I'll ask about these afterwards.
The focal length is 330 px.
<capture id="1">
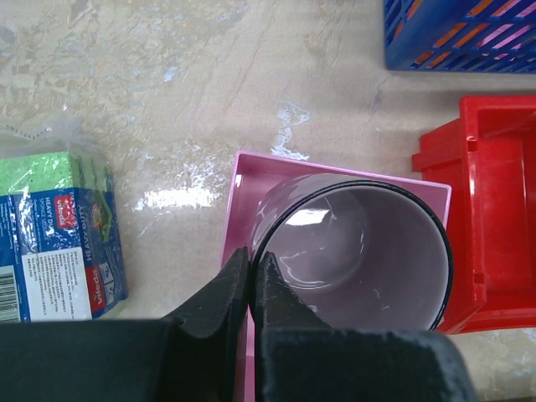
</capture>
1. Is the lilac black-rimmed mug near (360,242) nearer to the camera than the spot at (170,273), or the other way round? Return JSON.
{"estimate": "lilac black-rimmed mug near (360,242)"}
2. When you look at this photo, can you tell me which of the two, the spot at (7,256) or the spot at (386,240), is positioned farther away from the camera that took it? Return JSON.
{"estimate": "spot at (7,256)"}
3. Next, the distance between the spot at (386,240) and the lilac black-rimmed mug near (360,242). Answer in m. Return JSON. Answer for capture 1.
{"estimate_m": 0.018}
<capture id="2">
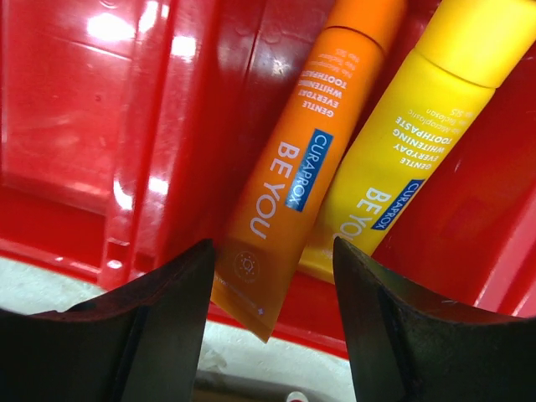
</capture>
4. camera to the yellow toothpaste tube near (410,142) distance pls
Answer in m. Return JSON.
{"estimate_m": 0.110}
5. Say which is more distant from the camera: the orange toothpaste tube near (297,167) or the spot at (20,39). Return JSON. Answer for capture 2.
{"estimate": "spot at (20,39)"}
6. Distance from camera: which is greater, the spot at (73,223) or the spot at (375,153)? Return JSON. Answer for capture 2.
{"estimate": "spot at (73,223)"}
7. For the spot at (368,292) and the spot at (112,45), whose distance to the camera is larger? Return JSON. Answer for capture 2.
{"estimate": "spot at (112,45)"}
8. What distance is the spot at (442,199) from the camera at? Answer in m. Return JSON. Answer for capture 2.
{"estimate_m": 0.129}
